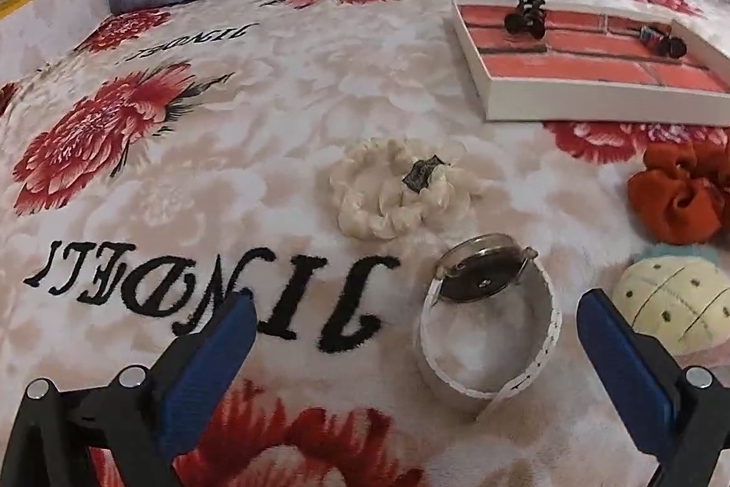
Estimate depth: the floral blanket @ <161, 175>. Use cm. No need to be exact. 25 cm
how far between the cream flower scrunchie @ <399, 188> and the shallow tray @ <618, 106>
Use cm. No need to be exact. 19 cm
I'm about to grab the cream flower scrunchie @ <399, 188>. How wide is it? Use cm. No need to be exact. 8 cm
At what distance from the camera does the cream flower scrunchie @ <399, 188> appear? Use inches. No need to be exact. 8 in
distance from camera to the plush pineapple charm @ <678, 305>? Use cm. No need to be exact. 12 cm
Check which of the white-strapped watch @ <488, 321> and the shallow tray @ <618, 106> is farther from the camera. the shallow tray
